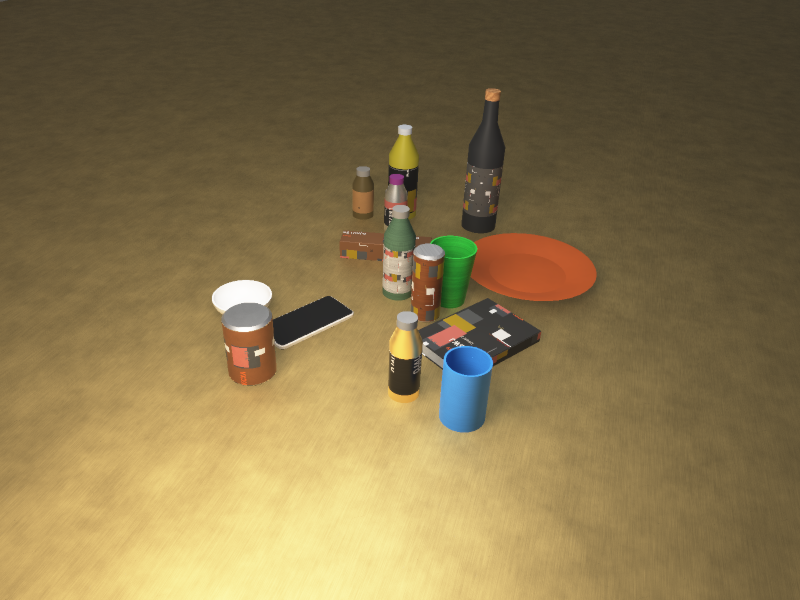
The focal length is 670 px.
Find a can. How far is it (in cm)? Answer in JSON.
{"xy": [249, 343], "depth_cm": 98.1}
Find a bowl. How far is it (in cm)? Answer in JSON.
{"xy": [241, 294], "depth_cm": 121.9}
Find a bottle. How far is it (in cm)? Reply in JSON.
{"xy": [406, 165], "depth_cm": 144.5}
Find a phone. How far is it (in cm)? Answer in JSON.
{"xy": [309, 321], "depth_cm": 116.2}
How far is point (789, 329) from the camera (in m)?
1.209
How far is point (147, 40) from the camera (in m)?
2.826
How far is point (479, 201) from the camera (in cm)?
143.5
